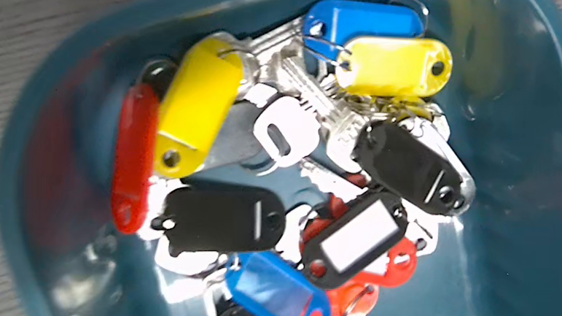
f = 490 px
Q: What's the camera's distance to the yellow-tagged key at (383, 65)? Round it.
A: 7 inches
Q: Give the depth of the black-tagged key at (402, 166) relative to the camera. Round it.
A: 8 inches
